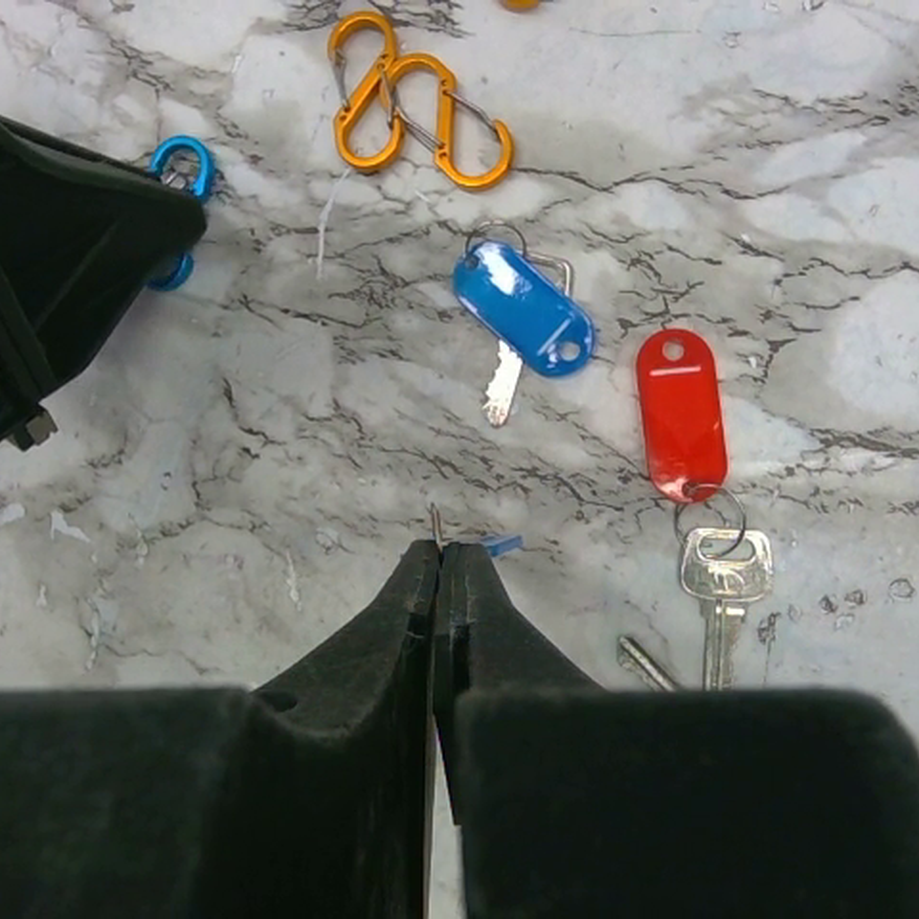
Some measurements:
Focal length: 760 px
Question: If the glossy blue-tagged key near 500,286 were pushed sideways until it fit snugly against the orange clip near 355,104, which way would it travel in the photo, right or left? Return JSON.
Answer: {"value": "left"}

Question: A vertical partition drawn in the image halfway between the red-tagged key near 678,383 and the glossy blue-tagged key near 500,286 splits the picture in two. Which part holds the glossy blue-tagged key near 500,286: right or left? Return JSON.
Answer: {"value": "left"}

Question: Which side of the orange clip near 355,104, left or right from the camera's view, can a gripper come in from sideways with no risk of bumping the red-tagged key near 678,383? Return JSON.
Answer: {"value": "left"}

